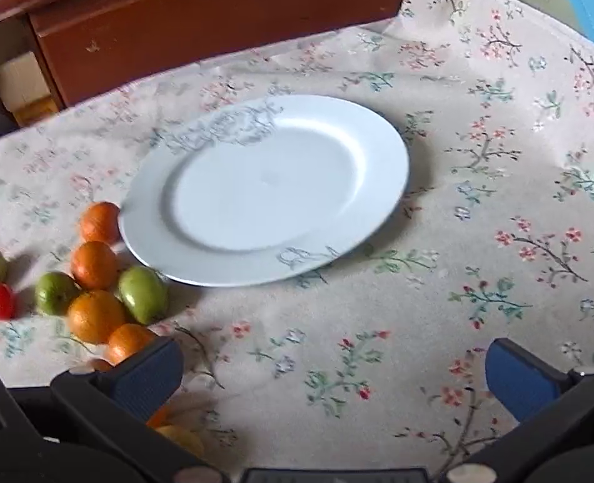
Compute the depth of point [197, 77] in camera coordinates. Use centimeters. 45.7 centimeters or so.
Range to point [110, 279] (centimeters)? Maybe 28.1 centimeters.
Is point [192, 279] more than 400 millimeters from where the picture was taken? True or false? false
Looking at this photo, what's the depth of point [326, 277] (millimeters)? 263 millimeters.
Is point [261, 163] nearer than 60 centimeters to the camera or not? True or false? true
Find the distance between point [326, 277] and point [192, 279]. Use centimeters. My estimate is 7.6 centimeters.
